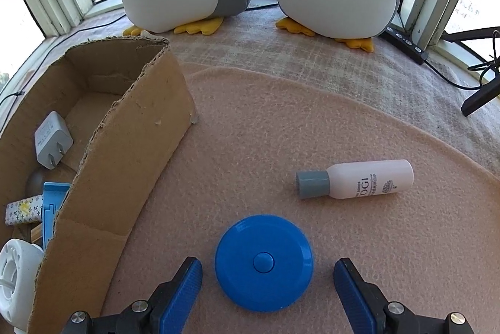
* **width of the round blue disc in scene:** 0.05 meters
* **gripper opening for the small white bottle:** 0.02 meters
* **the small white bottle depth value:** 0.12 meters
